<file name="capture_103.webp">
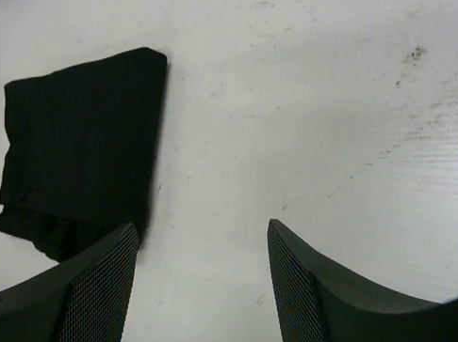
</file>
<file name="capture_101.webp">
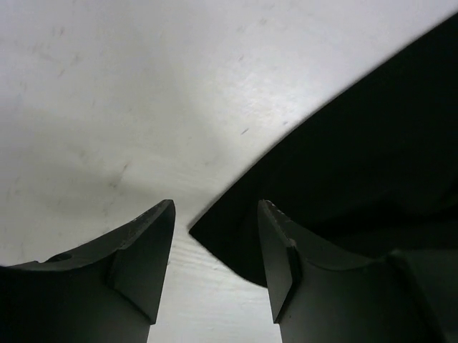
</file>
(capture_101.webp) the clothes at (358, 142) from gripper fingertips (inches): 4.7
